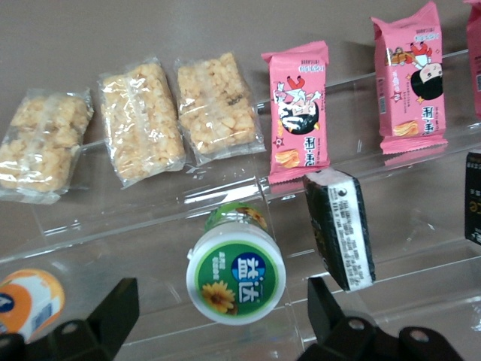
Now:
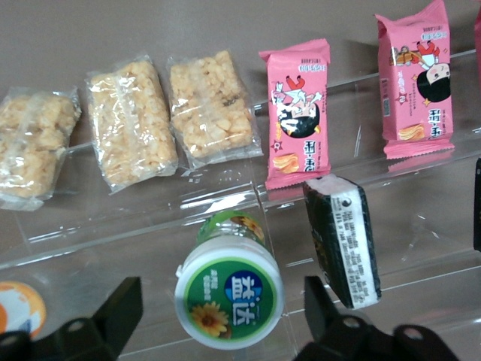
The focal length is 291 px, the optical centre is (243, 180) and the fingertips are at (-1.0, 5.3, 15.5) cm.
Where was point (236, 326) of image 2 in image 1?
[242, 303]
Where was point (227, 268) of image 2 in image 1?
[233, 250]
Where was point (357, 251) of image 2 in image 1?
[352, 237]
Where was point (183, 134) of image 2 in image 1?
[190, 131]
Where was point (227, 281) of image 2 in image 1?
[234, 262]
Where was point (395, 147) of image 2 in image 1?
[391, 142]
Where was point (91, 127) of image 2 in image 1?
[103, 126]
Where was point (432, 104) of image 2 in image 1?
[425, 101]
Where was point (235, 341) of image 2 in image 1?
[241, 317]
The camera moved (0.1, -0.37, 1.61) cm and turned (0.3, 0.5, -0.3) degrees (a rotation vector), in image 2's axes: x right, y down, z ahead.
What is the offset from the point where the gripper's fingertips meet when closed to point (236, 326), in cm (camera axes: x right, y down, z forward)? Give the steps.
Same point in image 1: (242, 303)
Lens distortion: small
Without the rotation = (242, 303) rotated by (-0.3, -0.5, 0.3) degrees = (239, 305)
Disparity in y = 305 - 326 = -21 px
Pixels from centre = 305 - 180 = 125 px
Depth = (focal length × move down - pixels from centre × move ahead) / disparity = (291 × (-0.37) - 125 × 1.61) / (-21) = (-107.67 - 201.25) / (-21) = -308.92 / (-21) = 14.7 cm
Right of the camera = (x - centre x) × depth / focal length = (236 - 243) × 14.7 / 291 = -0.4 cm
Down from the camera = (y - centre y) × depth / focal length = (326 - 180) × 14.7 / 291 = 7.4 cm
From the fingertips = (right, down, depth) - fingertips = (-0.4, 7.4, 14.7) - (-1.0, 5.3, 15.5) = (0.6, 2.1, -0.8) cm
Between the fingers? no
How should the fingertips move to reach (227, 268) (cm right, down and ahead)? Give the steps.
Same point in image 1: (233, 250)
Lens distortion: small, but there's too little parallax to triangulate reliably
Depth ≈ 13.9 cm
Right of the camera = (x - centre x) × depth / focal length = (227 - 243) × 13.9 / 291 = -0.8 cm
Down from the camera = (y - centre y) × depth / focal length = (268 - 180) × 13.9 / 291 = 4.2 cm
From the fingertips = (right, down, depth) - fingertips = (-0.8, 4.2, 13.9) - (-1.0, 5.3, 15.5) = (0.2, -1.1, -1.6) cm
Between the fingers? maybe
